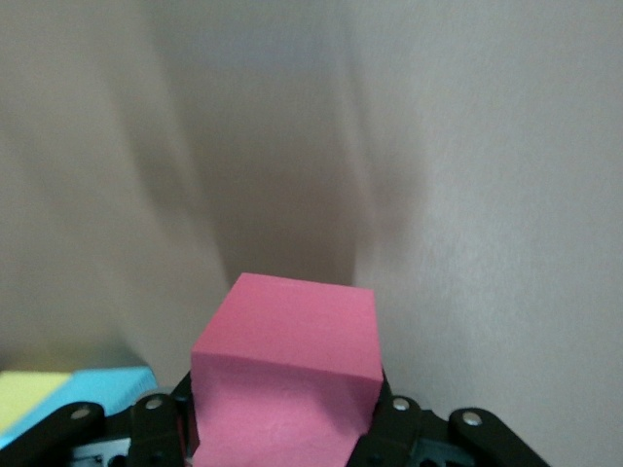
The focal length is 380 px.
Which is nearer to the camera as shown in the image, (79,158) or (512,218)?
(512,218)

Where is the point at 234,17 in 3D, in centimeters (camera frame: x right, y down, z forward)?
(-3.7, -10.1, 17.1)

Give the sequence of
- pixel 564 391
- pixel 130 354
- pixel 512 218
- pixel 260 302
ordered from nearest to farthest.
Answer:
pixel 260 302
pixel 512 218
pixel 564 391
pixel 130 354

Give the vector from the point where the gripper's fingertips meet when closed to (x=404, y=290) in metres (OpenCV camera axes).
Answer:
(0.057, -0.035, 0.034)

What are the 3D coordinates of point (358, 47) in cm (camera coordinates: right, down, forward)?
(2.0, -8.4, 16.6)

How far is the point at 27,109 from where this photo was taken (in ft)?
0.670

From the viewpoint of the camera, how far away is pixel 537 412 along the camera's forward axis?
206 mm

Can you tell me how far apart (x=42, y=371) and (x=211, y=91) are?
23.5 centimetres

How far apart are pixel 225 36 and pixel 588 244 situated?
19.5cm

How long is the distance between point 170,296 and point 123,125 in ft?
0.327

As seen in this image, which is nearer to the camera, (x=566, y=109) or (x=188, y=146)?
(x=566, y=109)

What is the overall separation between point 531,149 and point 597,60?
0.132 feet

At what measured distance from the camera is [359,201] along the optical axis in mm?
188

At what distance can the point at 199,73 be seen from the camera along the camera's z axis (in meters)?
0.182

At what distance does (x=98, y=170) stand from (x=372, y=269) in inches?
6.30

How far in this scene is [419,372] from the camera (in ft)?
0.694

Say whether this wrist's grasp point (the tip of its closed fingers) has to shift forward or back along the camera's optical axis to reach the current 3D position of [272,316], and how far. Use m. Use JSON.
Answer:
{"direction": "back", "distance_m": 0.027}

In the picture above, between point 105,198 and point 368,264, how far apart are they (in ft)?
0.498

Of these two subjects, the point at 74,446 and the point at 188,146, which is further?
the point at 188,146

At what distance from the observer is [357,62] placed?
0.551 feet

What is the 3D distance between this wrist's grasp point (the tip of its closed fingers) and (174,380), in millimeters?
120

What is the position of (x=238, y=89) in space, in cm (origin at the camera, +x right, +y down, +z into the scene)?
(-3.7, -7.2, 18.1)

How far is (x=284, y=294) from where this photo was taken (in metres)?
0.153

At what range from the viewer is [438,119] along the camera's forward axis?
0.556 feet

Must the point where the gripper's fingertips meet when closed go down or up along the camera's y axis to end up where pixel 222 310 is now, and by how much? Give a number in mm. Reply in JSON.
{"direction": "up", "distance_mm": 36}

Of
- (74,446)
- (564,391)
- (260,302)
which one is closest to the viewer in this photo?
(74,446)

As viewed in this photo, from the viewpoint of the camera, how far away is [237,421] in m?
0.122
